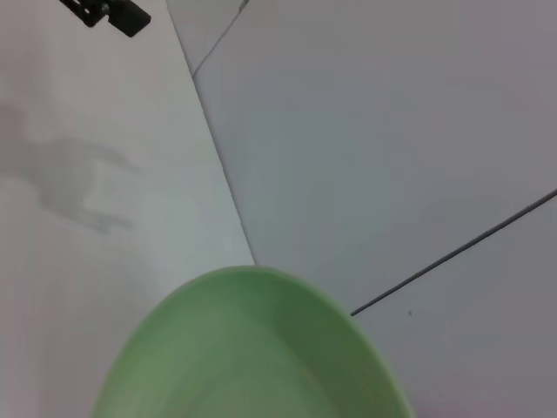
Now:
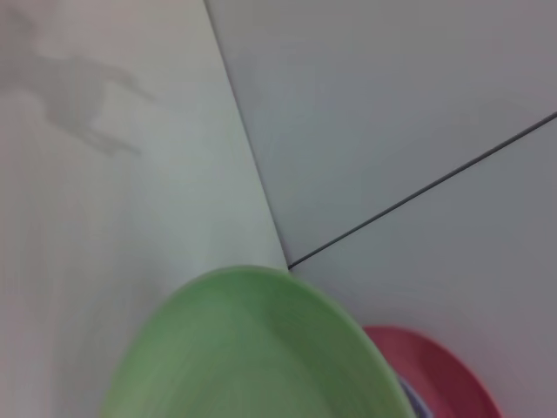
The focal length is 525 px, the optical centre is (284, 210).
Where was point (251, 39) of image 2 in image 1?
[241, 126]
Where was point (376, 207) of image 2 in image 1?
[371, 293]
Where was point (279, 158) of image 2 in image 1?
[273, 241]
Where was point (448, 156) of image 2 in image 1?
[439, 241]
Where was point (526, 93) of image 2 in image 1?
[510, 179]
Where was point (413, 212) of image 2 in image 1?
[409, 298]
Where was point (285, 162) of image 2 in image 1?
[278, 246]
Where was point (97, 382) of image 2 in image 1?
out of view
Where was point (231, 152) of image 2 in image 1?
[224, 238]
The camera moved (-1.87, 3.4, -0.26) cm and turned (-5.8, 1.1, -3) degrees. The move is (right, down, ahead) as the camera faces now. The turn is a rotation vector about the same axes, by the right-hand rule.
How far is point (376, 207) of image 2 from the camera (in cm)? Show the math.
Same point in image 1: (371, 293)
Lens distortion: small
Corrected for the turn = (371, 293) rotated by (5.8, -1.1, 3) degrees = (357, 243)
Shift in y = 243 - 207 = 36 px
Pixels from centre = 243 - 210 = 33 px
Depth = (focal length * move down - pixels from centre * move ahead) / shift = (525 * 3.4 - 33 * (-0.26)) / 36 = (1785 - (-8.58)) / 36 = 1793.58 / 36 = 49.8 cm
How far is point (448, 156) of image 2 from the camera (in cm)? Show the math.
Same point in image 1: (439, 241)
Lens distortion: small
Corrected for the turn = (439, 241) rotated by (5.8, -1.1, 3) degrees = (427, 196)
Shift in y = 196 - 156 = 40 px
Pixels from centre = 196 - 210 = -14 px
Depth = (focal length * move down - pixels from centre * move ahead) / shift = (525 * 3.4 - (-14) * (-0.26)) / 40 = (1785 - 3.64) / 40 = 1781.36 / 40 = 44.5 cm
